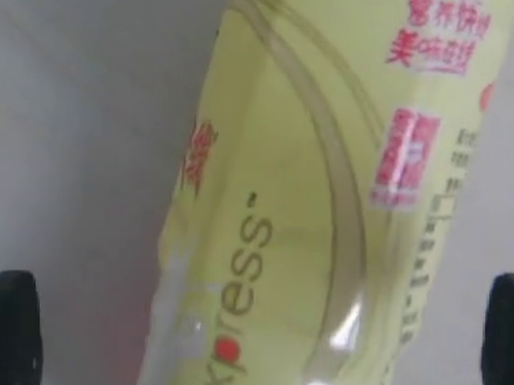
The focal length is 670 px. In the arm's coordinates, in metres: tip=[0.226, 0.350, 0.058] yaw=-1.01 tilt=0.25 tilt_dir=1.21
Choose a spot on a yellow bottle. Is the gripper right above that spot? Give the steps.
Yellow bottle: at (333, 188)
Going straight down, the gripper lands at: (278, 290)
Error right in the image ≈ 0.011 m
Error up in the image ≈ 0.021 m
Image right, in the arm's axes = (cos(yaw), sin(yaw)) = (cos(-1.01), sin(-1.01)) = (0.532, -0.847)
Image up, in the arm's axes = (-sin(yaw), cos(yaw)) = (0.847, 0.532)
Move = error right · image right + error up · image up = 0.011 · (0.532, -0.847) + 0.021 · (0.847, 0.532) = (0.024, 0.002) m
New position = tip + move = (0.226, 0.350) + (0.024, 0.002) = (0.250, 0.352) m
Distance to move = √(0.024² + 0.002²) = 0.024 m
Lined up (within 0.02 m)? 0.024 ≥ 0.02, so no
